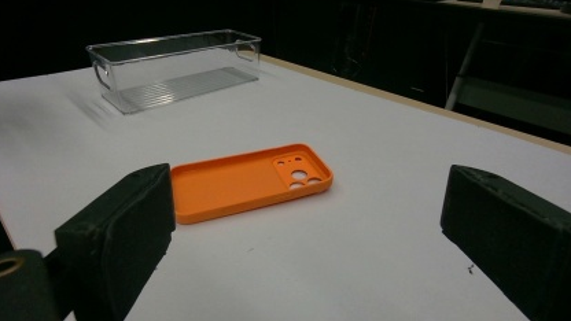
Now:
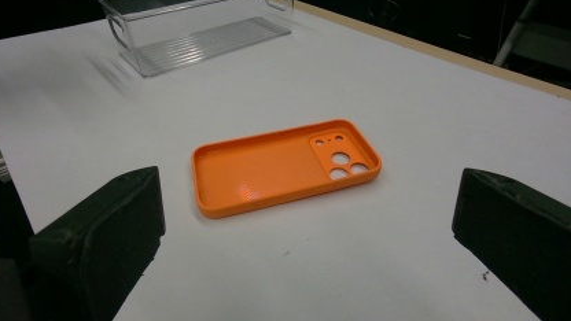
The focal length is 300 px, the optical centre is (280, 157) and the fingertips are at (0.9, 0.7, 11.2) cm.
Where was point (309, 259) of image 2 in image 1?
[271, 254]
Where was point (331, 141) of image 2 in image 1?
[291, 162]
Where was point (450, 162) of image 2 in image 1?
[396, 177]
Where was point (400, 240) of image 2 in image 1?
[350, 236]
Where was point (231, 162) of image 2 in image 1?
[203, 179]
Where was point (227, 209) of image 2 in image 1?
[198, 214]
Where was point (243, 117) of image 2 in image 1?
[214, 144]
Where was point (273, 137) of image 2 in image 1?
[240, 159]
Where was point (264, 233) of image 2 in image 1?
[231, 234]
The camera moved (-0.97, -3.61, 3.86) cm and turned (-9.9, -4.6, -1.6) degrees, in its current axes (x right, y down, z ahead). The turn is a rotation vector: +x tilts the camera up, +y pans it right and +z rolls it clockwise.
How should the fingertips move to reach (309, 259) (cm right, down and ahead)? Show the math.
In image 1: (271, 254)
Lens distortion: small
Corrected for the turn = (271, 254) rotated by (9.9, 4.6, 1.6) degrees = (293, 199)
Shift in y = 199 − 259 = -60 px
Pixels from centre = 199 − 157 = 42 px
Depth = (focal length × move down − pixels from centre × move ahead) ÷ shift = (300 × (-3.61) − 42 × 3.86) ÷ (-60) = (-1083 − 162.12) ÷ (-60) = -1245.12 ÷ (-60) = 20.8 cm
Right of the camera = (x − centre x) × depth ÷ focal length = (309 − 280) × 20.8 ÷ 300 = 2.0 cm
Down from the camera = (y − centre y) × depth ÷ focal length = (259 − 157) × 20.8 ÷ 300 = 7.1 cm
From the fingertips = (right, down, depth) − fingertips = (2.0, 7.1, 20.8) − (0.9, 0.7, 11.2) = (1.1, 6.4, 9.6) cm
Would the fingertips close on that exact spot? no
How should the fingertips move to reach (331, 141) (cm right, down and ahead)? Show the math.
In image 1: (291, 162)
Lens distortion: small
Corrected for the turn = (291, 162) rotated by (9.9, 4.6, 1.6) degrees = (316, 110)
Shift in y = 110 − 141 = -31 px
Pixels from centre = 110 − 157 = -47 px
Depth = (focal length × move down − pixels from centre × move ahead) ÷ shift = (300 × (-3.61) − (-47) × 3.86) ÷ (-31) = (-1083 − (-181.42)) ÷ (-31) = -901.58 ÷ (-31) = 29.1 cm
Right of the camera = (x − centre x) × depth ÷ focal length = (331 − 280) × 29.1 ÷ 300 = 4.9 cm
Down from the camera = (y − centre y) × depth ÷ focal length = (141 − 157) × 29.1 ÷ 300 = -1.6 cm
From the fingertips = (right, down, depth) − fingertips = (4.9, -1.6, 29.1) − (0.9, 0.7, 11.2) = (4.0, -2.3, 17.9) cm
Would the fingertips close on that exact spot? no
